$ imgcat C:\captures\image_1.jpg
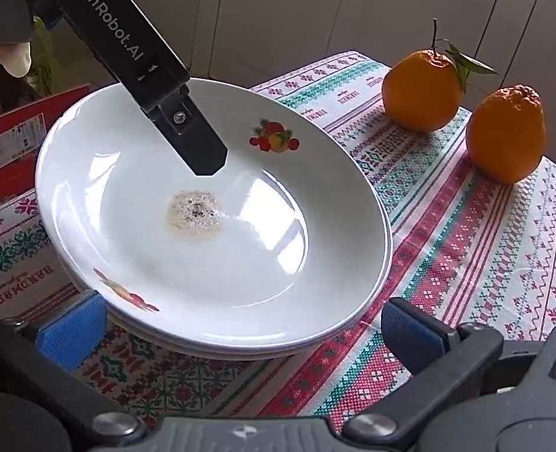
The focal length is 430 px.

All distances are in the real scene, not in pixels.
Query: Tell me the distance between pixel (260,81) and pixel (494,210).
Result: approximately 41.5 in
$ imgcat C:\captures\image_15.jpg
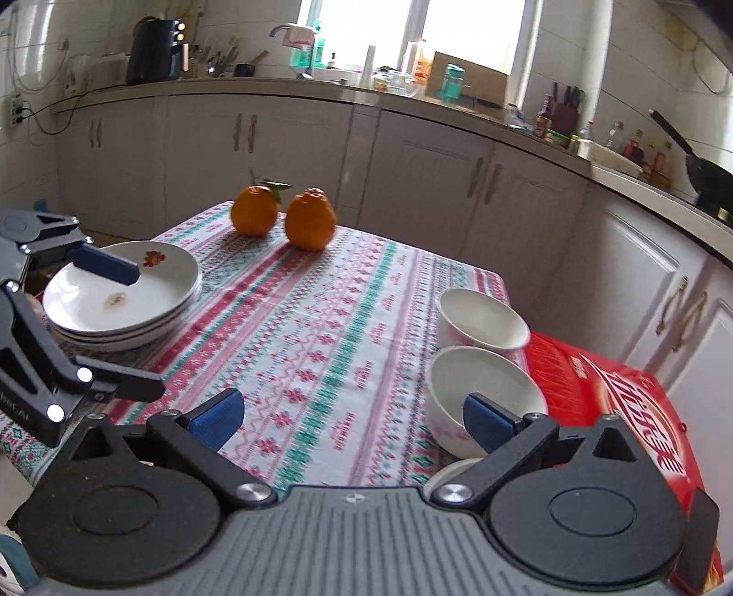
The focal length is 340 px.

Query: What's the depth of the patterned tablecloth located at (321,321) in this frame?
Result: approximately 15.0 in
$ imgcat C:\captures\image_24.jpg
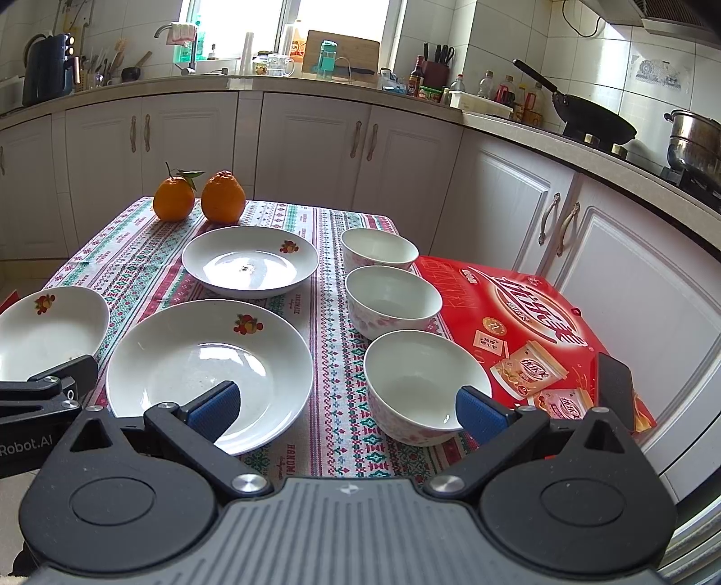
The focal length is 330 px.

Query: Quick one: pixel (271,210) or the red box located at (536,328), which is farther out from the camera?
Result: pixel (271,210)
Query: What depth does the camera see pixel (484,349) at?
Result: approximately 16.4 in
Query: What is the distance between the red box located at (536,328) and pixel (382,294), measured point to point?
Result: approximately 10.7 in
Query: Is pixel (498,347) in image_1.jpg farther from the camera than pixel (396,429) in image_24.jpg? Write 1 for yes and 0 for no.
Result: 0
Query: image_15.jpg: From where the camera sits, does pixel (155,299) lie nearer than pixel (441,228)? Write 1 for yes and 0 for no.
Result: 1
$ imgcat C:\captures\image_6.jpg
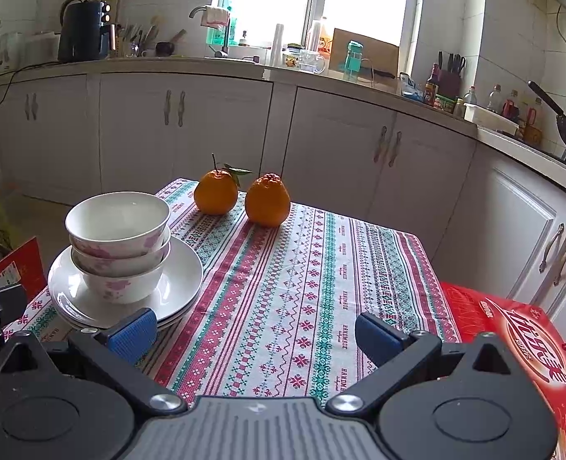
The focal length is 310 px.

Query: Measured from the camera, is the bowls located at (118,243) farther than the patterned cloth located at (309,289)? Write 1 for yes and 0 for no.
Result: 0
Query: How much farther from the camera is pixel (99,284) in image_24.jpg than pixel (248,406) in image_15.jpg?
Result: 3.8 in
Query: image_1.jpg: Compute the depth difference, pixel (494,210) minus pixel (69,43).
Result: approximately -44.1 in
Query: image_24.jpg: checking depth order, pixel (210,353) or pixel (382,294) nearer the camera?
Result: pixel (210,353)
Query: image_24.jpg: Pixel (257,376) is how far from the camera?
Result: approximately 11.6 in
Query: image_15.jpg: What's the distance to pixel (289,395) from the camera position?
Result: approximately 11.2 in
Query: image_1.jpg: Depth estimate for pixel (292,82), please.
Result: approximately 17.1 in
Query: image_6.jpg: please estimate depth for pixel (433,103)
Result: approximately 52.2 in
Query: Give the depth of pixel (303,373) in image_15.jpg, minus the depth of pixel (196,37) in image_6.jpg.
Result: -41.9 in
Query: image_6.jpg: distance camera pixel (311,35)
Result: approximately 52.3 in
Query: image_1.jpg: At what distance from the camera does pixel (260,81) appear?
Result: approximately 50.8 in
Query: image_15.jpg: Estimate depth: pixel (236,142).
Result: approximately 42.3 in
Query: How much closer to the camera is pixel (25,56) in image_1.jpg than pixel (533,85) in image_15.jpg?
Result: 38.5 in
